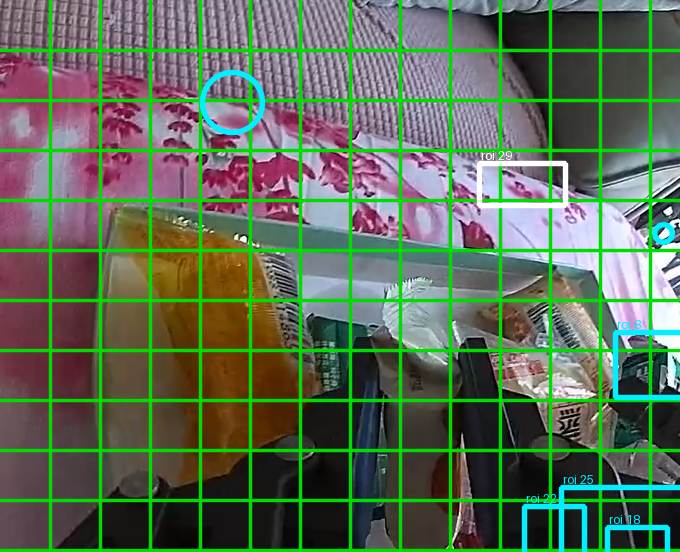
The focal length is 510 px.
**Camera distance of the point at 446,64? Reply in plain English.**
It's about 38.4 centimetres away.

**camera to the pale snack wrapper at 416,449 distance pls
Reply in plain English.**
The pale snack wrapper at 416,449 sits about 10.8 centimetres away.

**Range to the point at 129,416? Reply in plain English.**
Somewhere near 13.4 centimetres.

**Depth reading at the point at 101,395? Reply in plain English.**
Around 13.0 centimetres.

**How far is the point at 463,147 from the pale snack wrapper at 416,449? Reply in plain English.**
I get 31.0 centimetres.

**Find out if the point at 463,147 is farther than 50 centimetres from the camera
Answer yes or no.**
no

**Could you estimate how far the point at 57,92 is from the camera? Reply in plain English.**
About 19.2 centimetres from the camera.

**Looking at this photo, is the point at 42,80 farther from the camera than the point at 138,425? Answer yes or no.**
yes

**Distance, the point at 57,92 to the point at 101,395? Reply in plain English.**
Somewhere around 14.3 centimetres.

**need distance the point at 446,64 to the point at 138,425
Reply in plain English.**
Roughly 36.1 centimetres in a straight line.

